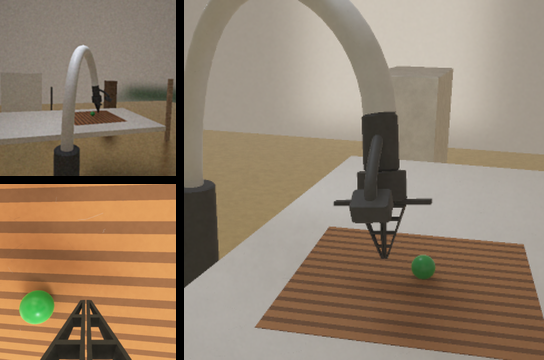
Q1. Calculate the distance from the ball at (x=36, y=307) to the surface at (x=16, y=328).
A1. around 8 centimetres

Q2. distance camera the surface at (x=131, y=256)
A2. around 11 centimetres

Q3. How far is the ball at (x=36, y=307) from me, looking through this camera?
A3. around 10 centimetres

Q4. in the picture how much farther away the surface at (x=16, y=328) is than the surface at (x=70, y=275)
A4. around 4 centimetres

